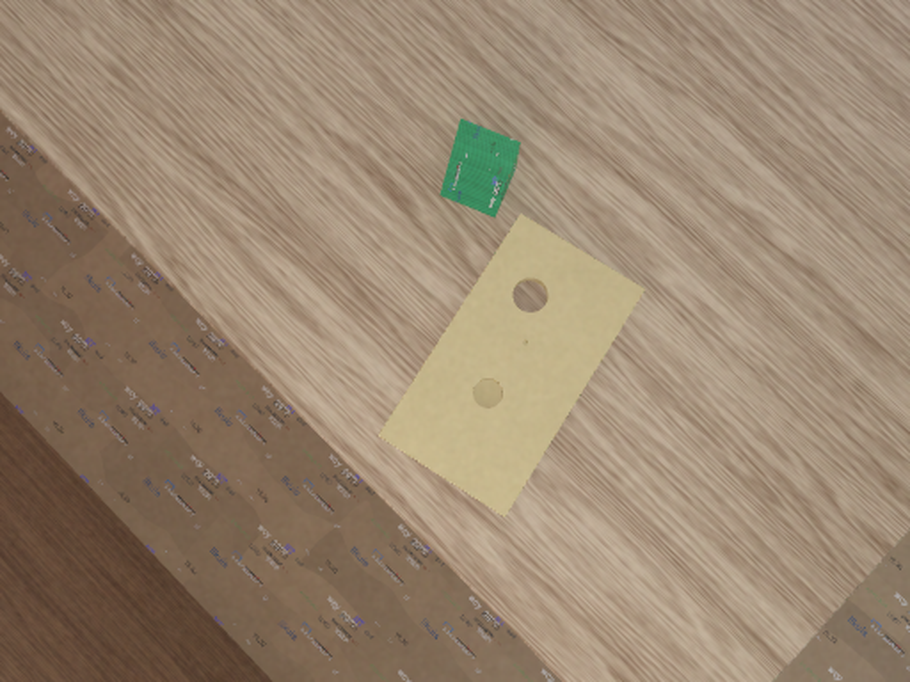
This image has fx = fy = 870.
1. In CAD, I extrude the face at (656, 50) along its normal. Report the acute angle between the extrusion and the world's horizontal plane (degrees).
90
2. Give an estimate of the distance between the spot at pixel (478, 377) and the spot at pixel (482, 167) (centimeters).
16.7
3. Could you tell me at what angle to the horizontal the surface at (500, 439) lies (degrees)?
0
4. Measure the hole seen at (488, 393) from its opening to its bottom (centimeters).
0.7
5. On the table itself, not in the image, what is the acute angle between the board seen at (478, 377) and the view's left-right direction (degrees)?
58
